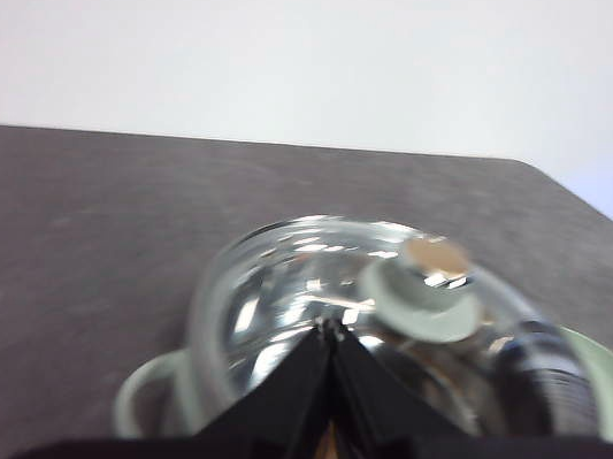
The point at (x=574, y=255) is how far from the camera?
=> 0.737 m
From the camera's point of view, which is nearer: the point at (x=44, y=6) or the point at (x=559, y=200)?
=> the point at (x=44, y=6)
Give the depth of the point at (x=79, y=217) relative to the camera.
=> 0.568 m
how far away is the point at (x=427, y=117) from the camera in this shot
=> 0.939 m
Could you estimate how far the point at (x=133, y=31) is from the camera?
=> 0.693 m
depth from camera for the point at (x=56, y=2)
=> 0.644 m
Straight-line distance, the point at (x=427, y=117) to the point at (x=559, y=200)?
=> 0.275 m
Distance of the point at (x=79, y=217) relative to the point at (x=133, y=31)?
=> 0.275 m
